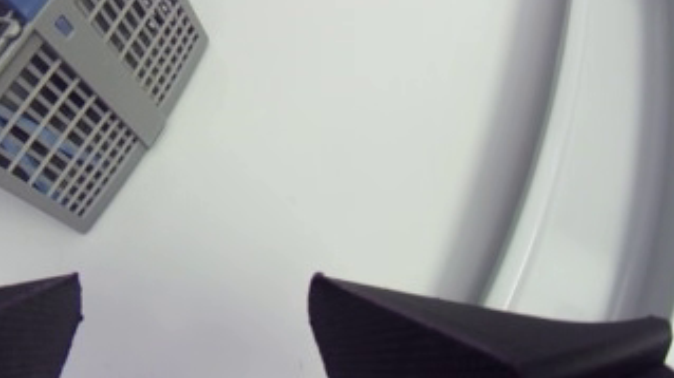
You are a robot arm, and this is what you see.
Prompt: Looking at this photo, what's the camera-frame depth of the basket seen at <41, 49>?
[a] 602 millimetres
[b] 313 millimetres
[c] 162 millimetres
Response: c

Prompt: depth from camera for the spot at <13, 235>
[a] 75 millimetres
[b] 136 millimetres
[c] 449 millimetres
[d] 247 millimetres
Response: d

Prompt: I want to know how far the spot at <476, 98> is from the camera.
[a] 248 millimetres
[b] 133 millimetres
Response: a

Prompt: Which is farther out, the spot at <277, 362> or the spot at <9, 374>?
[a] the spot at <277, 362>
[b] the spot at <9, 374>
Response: a

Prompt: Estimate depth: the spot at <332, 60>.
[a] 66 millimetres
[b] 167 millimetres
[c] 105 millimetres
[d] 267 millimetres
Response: d

